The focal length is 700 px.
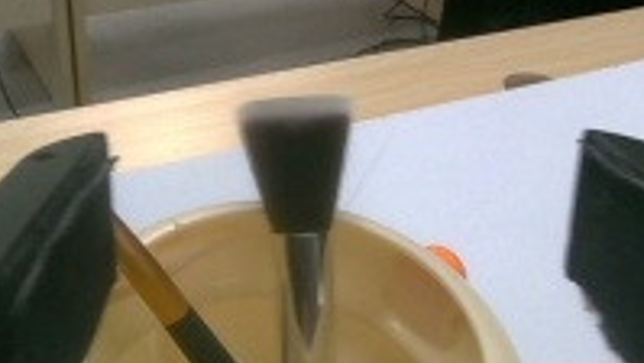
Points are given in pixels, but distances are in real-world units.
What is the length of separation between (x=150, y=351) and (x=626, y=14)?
590mm

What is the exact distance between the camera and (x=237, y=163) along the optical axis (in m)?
0.352

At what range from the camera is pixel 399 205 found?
34.1 cm

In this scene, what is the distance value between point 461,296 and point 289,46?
1.783m

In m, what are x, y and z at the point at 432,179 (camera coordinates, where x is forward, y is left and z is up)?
(0.362, -0.055, 0.001)

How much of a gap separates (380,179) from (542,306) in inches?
3.90

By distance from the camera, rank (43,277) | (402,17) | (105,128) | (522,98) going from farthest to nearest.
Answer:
(402,17), (522,98), (105,128), (43,277)

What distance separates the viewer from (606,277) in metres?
0.096

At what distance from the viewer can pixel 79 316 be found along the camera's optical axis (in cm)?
8.8

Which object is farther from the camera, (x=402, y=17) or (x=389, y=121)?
(x=402, y=17)

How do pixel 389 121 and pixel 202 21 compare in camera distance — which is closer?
pixel 389 121

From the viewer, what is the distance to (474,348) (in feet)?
0.487

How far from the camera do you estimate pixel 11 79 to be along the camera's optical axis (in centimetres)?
151.7

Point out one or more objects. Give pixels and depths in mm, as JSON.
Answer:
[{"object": "black-headed makeup brush", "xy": [296, 163], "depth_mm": 151}, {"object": "orange-brown handle", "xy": [147, 273], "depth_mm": 146}]

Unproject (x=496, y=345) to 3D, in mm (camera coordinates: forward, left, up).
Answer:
(145, -34, -32)

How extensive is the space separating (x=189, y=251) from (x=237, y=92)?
0.289 m

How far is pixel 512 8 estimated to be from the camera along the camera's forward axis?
1.528 metres

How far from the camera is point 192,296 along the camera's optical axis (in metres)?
0.182
